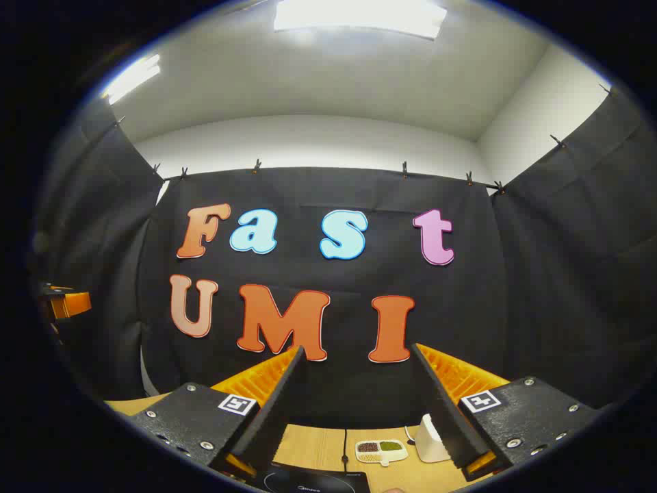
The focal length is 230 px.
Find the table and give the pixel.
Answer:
(321, 444)

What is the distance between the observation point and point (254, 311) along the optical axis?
0.766 m

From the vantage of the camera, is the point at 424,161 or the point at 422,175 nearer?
the point at 422,175

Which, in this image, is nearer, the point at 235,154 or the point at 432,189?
the point at 432,189

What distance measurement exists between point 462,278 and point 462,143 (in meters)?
1.722

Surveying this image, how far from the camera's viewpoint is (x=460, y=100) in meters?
1.157

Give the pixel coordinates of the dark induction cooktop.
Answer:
(314, 481)

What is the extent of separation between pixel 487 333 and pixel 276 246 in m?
0.974

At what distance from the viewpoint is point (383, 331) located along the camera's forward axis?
0.720m

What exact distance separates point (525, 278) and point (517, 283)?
5.2 centimetres

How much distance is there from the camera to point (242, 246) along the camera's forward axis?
0.875m

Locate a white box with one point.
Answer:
(429, 439)

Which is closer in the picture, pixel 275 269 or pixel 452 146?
pixel 275 269

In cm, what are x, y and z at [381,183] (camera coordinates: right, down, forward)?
(24.1, -33.3, 95.7)

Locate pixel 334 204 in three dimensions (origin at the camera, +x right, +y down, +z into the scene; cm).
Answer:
(2.3, -20.5, 92.4)

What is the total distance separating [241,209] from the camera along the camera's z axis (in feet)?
3.130

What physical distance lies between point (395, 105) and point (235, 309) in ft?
6.802

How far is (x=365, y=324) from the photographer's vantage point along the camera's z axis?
0.735 metres

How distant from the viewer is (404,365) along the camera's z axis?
66.6 cm

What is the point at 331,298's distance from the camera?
771mm
